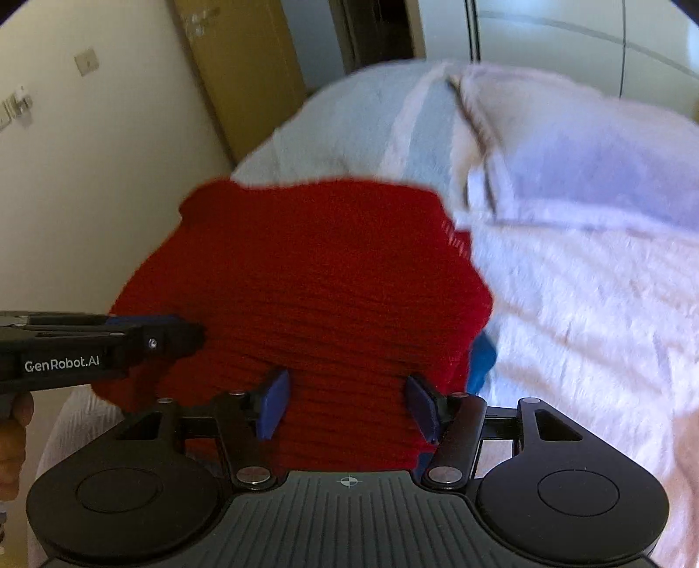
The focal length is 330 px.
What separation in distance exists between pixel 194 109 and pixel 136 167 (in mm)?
417

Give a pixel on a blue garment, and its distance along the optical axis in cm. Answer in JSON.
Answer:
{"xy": [482, 358], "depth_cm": 22.1}

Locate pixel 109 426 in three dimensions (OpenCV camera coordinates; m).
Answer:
(-0.225, 0.114, 0.222)

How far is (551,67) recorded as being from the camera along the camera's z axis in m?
1.176

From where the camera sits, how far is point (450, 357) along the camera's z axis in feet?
0.477

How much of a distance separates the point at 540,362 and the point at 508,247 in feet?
0.422

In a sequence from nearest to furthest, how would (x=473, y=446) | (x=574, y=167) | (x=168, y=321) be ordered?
(x=473, y=446)
(x=168, y=321)
(x=574, y=167)

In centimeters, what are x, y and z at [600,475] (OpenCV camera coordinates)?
(5.3, 3.6, 4.6)

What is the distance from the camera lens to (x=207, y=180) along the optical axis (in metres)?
1.386

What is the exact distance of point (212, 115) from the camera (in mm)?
1278

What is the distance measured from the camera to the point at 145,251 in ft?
3.683

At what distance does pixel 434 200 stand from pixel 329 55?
291.9 cm

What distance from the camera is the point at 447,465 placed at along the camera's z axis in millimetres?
61

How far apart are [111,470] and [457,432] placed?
3.20 inches

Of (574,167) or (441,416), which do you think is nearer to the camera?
(441,416)

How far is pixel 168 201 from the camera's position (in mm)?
1187

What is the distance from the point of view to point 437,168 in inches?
15.34

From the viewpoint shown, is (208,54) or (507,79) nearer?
(507,79)
